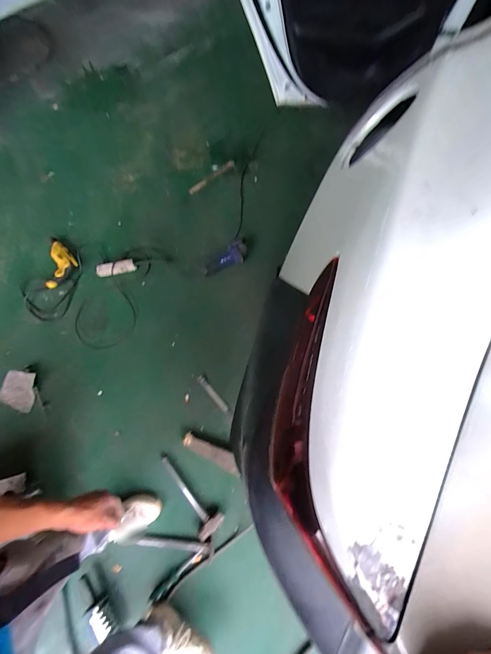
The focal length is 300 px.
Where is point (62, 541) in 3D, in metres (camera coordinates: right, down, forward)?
(-0.387, 0.454, 0.623)

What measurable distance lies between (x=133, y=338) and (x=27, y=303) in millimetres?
624

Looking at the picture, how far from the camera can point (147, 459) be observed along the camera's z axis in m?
1.21

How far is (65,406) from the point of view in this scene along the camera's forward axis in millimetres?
1326

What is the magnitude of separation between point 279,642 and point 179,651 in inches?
13.53

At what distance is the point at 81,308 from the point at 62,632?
124.2cm

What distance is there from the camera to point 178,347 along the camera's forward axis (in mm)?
1351

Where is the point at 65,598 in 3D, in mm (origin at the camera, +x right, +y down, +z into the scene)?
(-612, 921, 1002)

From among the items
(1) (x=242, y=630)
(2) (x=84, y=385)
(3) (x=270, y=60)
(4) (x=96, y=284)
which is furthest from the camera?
(4) (x=96, y=284)

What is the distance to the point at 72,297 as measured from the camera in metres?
1.52

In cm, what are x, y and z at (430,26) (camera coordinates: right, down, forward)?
(72.7, -118.6, 116.4)

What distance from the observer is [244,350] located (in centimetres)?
123.6

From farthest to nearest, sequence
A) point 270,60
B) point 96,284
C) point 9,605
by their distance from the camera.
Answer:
point 96,284, point 270,60, point 9,605

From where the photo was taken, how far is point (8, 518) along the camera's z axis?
0.43m

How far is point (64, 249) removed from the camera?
5.318 ft

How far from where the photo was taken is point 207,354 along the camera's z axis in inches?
50.94

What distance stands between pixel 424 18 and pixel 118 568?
91.91 inches

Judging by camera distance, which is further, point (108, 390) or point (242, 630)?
point (108, 390)

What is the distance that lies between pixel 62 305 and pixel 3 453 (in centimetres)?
70.4

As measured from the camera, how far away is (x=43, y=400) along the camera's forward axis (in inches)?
52.60

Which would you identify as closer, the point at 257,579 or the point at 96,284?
the point at 257,579

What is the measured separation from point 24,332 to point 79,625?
121.0 cm

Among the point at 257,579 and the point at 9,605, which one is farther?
the point at 257,579
